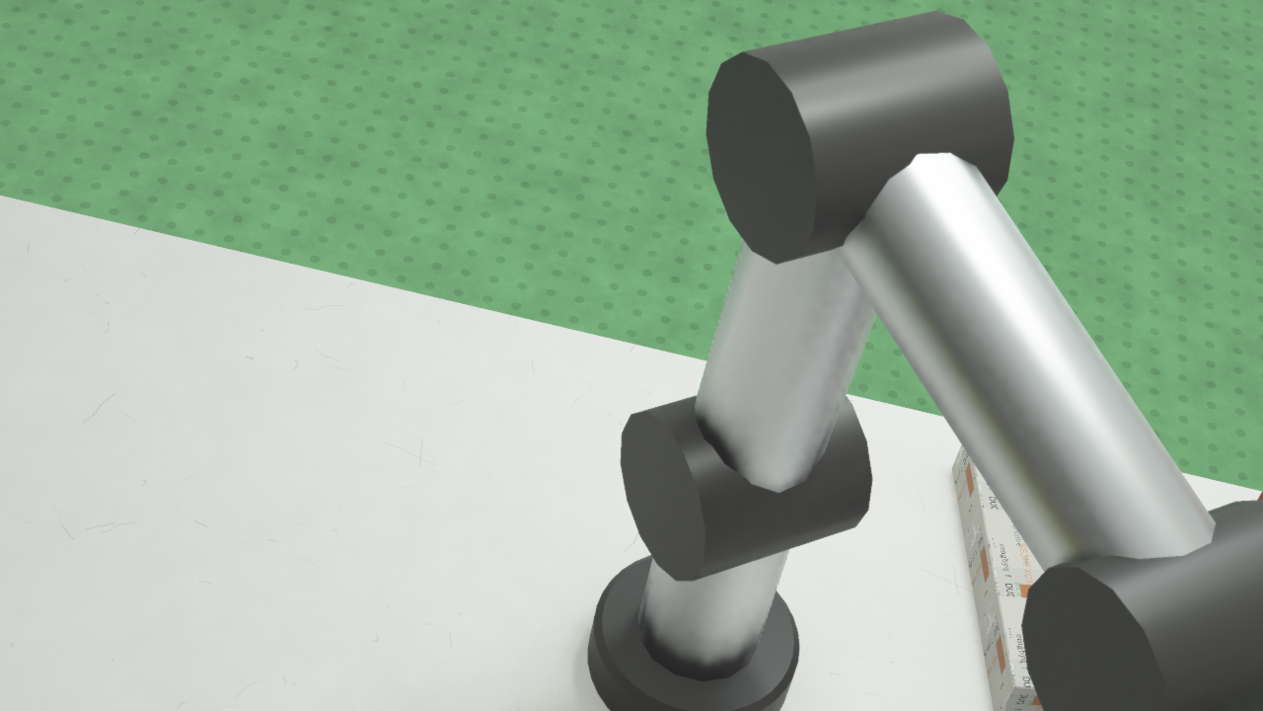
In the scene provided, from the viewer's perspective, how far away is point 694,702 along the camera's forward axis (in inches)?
42.36

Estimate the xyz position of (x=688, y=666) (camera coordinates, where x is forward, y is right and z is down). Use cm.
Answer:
(107.8, 3.0, 16.4)

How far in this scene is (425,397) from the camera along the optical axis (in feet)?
4.068

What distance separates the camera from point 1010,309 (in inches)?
31.04

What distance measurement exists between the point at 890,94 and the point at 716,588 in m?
0.322

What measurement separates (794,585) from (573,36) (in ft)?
5.586

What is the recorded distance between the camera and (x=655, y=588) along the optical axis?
1063mm

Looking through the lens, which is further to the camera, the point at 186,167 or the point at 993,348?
the point at 186,167

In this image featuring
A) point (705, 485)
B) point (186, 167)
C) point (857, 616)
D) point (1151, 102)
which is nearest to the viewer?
point (705, 485)

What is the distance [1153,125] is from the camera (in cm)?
283.0

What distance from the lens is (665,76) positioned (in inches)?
108.18

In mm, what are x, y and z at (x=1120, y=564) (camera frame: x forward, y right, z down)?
(763, 183, 78)

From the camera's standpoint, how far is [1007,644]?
44.43 inches

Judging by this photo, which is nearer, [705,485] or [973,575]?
[705,485]

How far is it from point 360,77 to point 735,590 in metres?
1.745

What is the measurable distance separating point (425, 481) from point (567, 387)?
0.118 m

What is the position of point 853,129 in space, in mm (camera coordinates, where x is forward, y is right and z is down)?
(789, 86, -87)

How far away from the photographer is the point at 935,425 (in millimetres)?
1286

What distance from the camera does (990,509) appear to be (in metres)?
1.194

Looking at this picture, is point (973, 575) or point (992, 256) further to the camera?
point (973, 575)

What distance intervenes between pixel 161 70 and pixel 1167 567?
206.4cm

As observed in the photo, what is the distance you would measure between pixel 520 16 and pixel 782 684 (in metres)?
1.829

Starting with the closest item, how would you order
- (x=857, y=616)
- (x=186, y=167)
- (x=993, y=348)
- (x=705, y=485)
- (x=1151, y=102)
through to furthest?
(x=993, y=348)
(x=705, y=485)
(x=857, y=616)
(x=186, y=167)
(x=1151, y=102)
